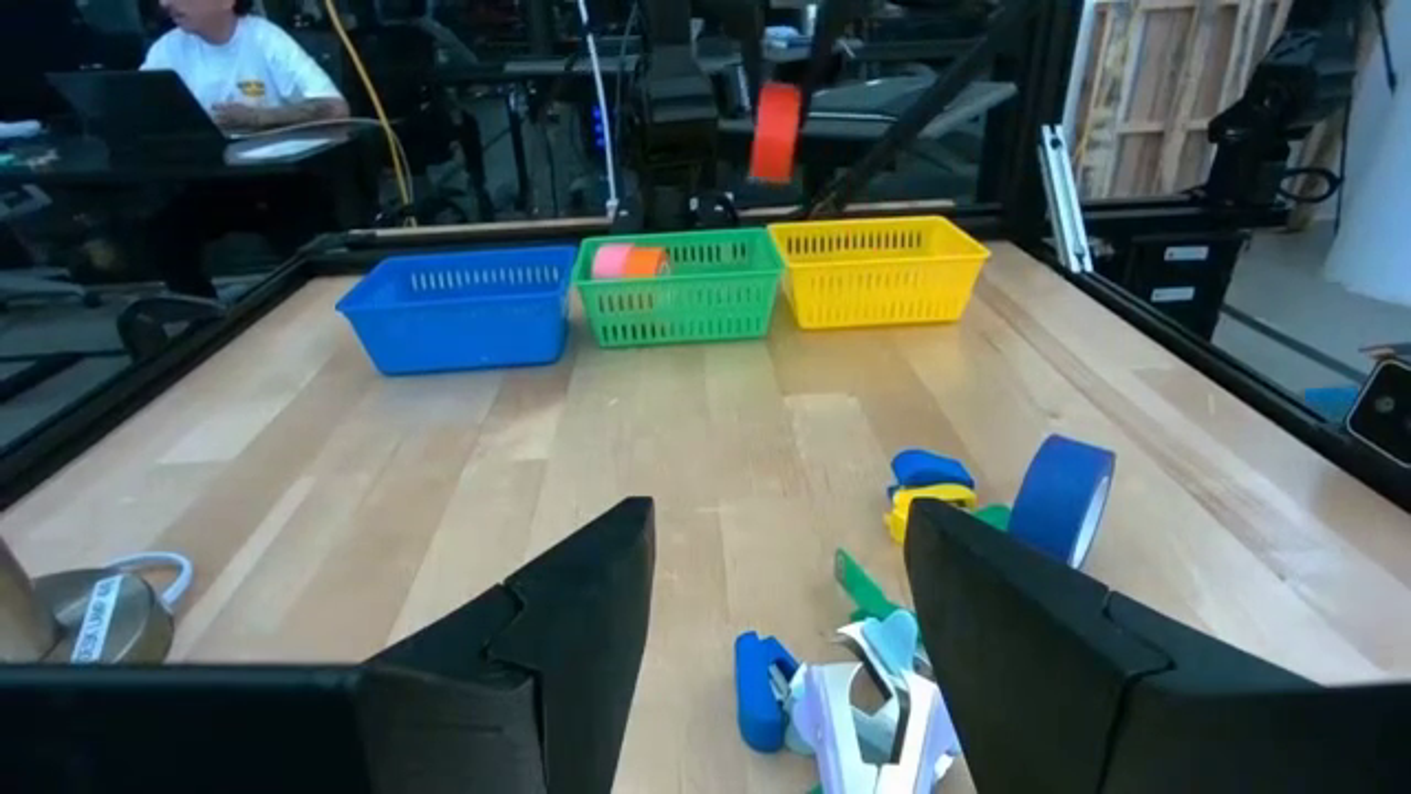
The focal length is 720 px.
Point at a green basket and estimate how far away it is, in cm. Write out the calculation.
Position in the image: (702, 305)
Opposite edges: (581, 294), (779, 281)
Apparent size = √((779 - 581)² + (294 - 281)²) = 198 px
Real size ≈ 13.8 cm
Depth = focal length · real size / apparent size = 720 · 13.8 / 198 = 50.2 cm
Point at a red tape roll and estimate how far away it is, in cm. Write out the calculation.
Position in the image: (781, 100)
Opposite edges: (770, 182), (783, 84)
Apparent size = √((783 - 770)² + (182 - 84)²) = 99 px
Real size ≈ 6.1 cm
Depth = focal length · real size / apparent size = 720 · 6.1 / 99 = 44.4 cm
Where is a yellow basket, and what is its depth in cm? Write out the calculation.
Position in the image: (885, 272)
Opposite edges: (785, 277), (979, 267)
Apparent size = √((979 - 785)² + (277 - 267)²) = 194 px
Real size ≈ 14.2 cm
Depth = focal length · real size / apparent size = 720 · 14.2 / 194 = 52.7 cm
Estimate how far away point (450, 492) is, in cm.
37.9
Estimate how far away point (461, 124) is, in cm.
283.4
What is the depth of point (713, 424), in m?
0.43
